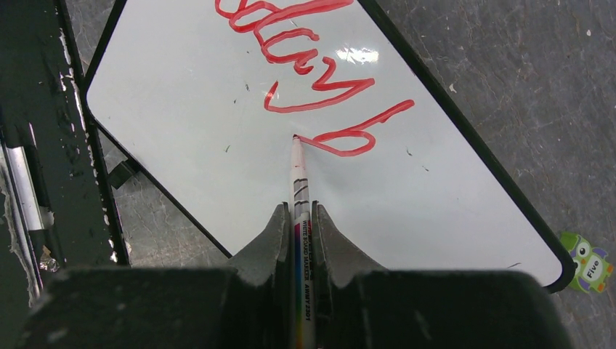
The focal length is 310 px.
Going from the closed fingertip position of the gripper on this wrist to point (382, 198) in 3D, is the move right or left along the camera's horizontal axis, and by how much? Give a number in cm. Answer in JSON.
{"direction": "right", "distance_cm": 4.8}

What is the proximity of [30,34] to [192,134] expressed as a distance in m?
0.174

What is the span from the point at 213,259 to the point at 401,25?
300 mm

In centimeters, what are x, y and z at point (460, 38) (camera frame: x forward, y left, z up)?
(34.0, -16.8, 14.9)

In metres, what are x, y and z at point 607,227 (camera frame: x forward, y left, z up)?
(0.389, -0.376, -0.064)

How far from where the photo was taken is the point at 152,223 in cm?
27.7

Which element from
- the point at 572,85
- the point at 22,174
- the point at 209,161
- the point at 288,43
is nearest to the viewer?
the point at 288,43

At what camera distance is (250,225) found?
0.793 feet

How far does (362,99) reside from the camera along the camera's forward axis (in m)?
0.167

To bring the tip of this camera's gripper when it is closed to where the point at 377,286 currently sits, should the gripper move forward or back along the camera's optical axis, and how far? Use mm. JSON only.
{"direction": "back", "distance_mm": 118}

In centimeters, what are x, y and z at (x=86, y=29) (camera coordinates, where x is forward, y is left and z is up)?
(26.4, 18.7, 12.4)

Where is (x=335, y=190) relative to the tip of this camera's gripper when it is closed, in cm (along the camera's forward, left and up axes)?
(5.1, -2.0, 0.7)

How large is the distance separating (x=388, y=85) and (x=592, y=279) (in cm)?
39.1

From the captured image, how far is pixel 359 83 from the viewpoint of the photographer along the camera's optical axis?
16.3 cm

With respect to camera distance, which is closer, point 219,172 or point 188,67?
point 188,67

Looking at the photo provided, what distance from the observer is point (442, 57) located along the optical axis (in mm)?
336

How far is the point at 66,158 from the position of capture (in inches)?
10.32

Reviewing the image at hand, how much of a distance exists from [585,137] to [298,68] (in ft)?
1.324

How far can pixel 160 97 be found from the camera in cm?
21.1

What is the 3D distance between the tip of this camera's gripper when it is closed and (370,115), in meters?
0.064

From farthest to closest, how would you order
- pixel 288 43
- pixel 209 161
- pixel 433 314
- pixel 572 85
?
pixel 572 85 > pixel 209 161 > pixel 288 43 > pixel 433 314

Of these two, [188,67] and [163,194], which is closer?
[188,67]

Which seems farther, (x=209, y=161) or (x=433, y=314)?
(x=209, y=161)

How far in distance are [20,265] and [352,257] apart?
30.3cm

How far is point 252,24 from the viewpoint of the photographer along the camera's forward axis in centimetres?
16.7

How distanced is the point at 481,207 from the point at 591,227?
0.333 metres

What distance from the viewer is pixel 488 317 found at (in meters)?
0.030
